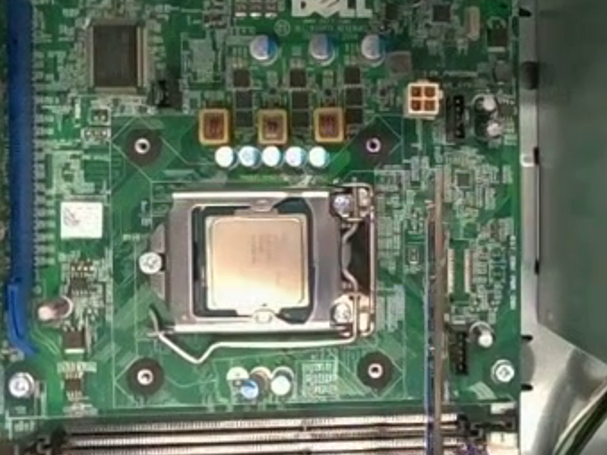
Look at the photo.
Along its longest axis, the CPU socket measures 0.067 meters.
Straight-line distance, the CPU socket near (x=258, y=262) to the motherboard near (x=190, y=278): 0.022 meters.
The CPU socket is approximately 0.046 meters in width.
